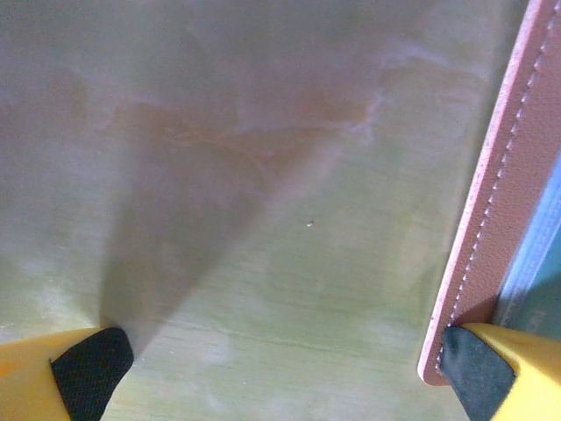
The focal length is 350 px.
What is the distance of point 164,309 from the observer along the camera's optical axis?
0.273 feet

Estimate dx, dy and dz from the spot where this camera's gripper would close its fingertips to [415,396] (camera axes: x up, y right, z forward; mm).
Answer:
(-24, 38, 3)

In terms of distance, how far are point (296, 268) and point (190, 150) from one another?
35 millimetres

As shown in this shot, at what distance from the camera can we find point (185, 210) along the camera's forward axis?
0.072 m

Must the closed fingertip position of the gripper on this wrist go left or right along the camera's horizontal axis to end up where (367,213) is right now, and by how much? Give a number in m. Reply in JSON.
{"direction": "right", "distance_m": 0.017}

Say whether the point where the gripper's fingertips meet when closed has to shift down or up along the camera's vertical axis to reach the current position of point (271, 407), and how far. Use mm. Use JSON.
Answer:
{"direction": "down", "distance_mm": 27}

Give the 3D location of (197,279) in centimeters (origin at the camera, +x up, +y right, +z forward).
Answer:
(-1.6, -1.9, 8.0)

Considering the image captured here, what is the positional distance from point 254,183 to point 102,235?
3.5 cm

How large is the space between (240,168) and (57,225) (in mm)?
42

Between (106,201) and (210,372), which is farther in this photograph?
(210,372)

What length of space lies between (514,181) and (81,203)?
0.292ft

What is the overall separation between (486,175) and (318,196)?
34mm

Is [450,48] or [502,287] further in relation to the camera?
[502,287]

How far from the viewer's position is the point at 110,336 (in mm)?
86

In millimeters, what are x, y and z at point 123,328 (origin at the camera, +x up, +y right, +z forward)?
(-30, -39, 85)

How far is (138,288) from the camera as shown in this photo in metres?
0.080

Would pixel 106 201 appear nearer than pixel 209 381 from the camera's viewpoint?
Yes

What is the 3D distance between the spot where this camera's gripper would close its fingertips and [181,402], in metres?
0.038

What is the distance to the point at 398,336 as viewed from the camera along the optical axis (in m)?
0.088

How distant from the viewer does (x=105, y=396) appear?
87mm

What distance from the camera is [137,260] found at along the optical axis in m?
0.077

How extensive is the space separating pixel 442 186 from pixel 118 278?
0.243 feet

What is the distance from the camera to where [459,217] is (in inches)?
2.92

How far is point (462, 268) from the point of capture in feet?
0.258

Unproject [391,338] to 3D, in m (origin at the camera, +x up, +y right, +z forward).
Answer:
(-0.033, 0.029, 0.088)
